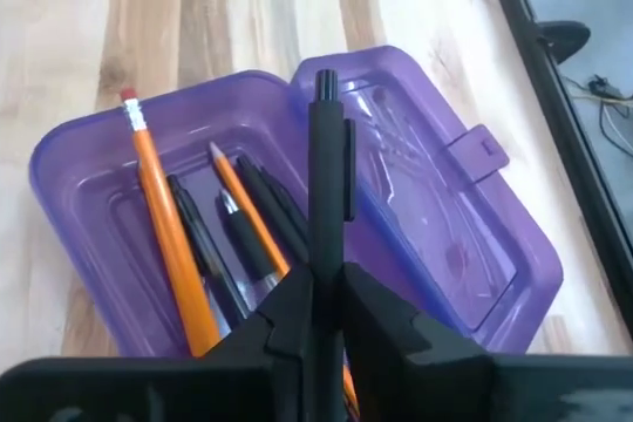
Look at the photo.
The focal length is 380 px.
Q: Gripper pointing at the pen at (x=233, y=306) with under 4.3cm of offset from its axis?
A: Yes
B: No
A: B
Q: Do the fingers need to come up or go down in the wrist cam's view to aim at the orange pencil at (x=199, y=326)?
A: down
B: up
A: A
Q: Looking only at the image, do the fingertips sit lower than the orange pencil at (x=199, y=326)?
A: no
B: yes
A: A
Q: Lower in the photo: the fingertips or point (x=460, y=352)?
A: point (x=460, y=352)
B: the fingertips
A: A
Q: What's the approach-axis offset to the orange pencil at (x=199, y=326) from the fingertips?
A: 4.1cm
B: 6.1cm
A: A
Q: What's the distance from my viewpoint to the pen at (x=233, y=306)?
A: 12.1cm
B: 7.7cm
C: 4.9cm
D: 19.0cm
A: D
